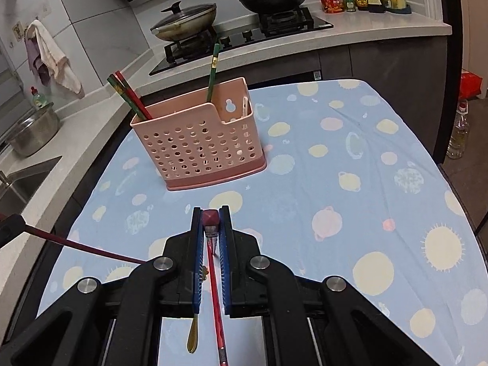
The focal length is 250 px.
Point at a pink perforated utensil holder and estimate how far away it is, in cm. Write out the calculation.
Position in the image: (200, 142)
Opposite edges: (143, 147), (256, 125)
Apparent span = √((256 − 143)² + (147 − 125)²) = 115 px
True span ≈ 18.1 cm
Distance from the camera = focal length × true span ÷ apparent span = 250 × 18.1 ÷ 115 = 39.3 cm
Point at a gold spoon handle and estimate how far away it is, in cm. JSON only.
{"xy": [193, 336], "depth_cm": 22.2}
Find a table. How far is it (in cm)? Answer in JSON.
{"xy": [388, 186], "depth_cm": 28.3}
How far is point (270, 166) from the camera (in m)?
0.403
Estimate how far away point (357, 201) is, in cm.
28.8
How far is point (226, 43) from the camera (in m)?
0.890
